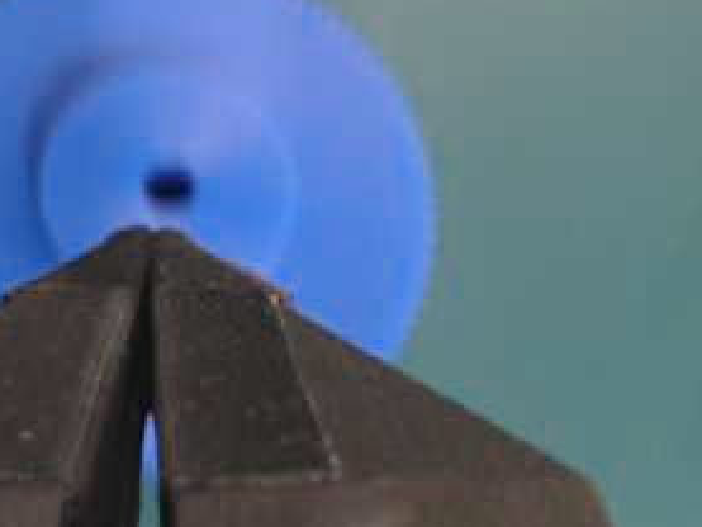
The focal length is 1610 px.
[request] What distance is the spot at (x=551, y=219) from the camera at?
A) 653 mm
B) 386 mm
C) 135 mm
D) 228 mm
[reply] B
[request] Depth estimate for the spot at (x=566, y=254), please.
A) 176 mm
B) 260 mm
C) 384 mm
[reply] C
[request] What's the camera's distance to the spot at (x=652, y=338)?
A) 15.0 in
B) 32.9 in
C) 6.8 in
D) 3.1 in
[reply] A
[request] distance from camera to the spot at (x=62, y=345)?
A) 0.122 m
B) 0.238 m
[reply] A
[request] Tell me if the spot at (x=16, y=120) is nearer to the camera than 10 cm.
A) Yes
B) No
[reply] B
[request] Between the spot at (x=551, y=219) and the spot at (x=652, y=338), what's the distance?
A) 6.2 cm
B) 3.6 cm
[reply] B
